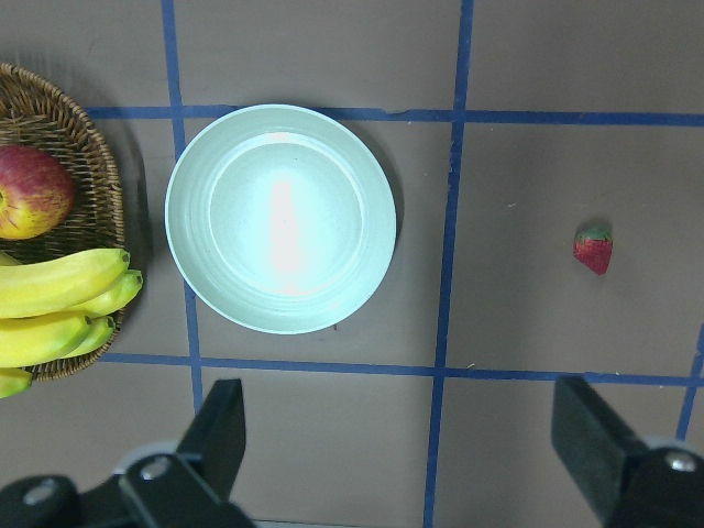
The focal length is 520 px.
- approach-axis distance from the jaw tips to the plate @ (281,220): 30.2 cm
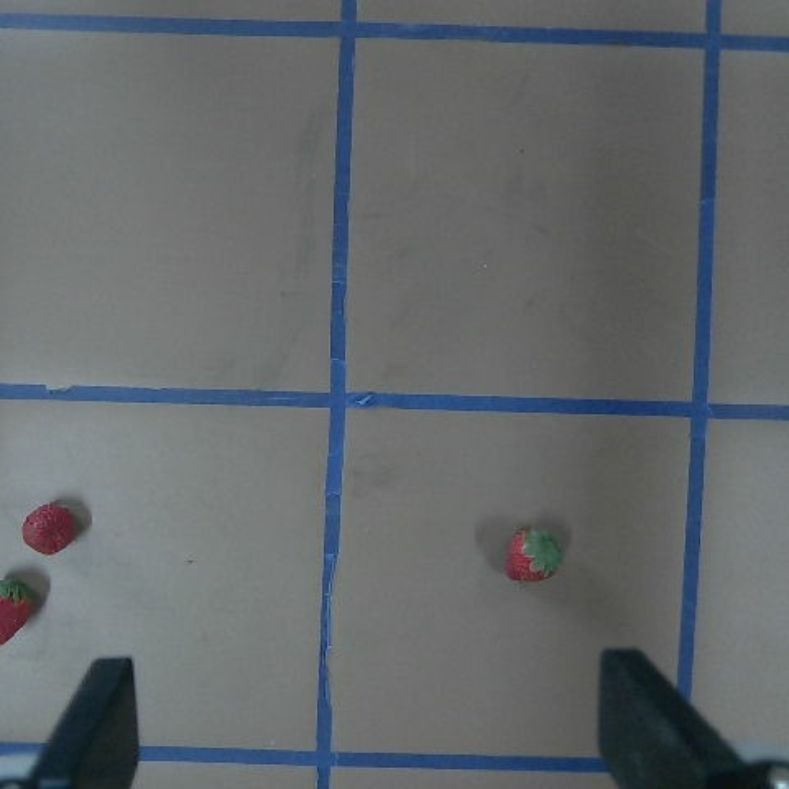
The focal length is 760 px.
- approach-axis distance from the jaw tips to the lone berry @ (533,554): 31.1 cm
